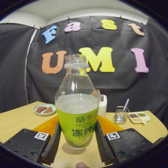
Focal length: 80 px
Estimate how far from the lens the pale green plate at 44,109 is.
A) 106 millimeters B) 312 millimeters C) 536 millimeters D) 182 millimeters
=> C
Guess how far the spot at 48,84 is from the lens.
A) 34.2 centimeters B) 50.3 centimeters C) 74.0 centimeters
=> C
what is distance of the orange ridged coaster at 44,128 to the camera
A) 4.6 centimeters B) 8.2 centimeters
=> B
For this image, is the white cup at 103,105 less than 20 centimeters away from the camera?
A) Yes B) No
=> B
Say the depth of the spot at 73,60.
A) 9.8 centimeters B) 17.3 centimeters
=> A
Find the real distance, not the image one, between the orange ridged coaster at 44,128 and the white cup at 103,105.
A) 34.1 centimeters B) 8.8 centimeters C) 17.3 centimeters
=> A
